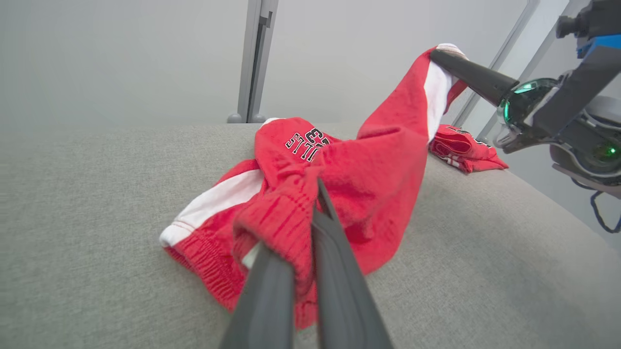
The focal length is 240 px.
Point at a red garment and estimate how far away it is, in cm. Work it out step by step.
Position in the image: (466, 153)
Edges: (460, 170), (477, 141)
Size in the image = √((477 - 460)² + (170 - 141)²) = 34 px
Actual size ≈ 5.9 cm
Depth = focal length · actual size / size in the image = 240 · 5.9 / 34 = 41.6 cm
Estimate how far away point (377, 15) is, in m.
0.663
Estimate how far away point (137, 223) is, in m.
0.184
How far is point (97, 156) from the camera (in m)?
0.238
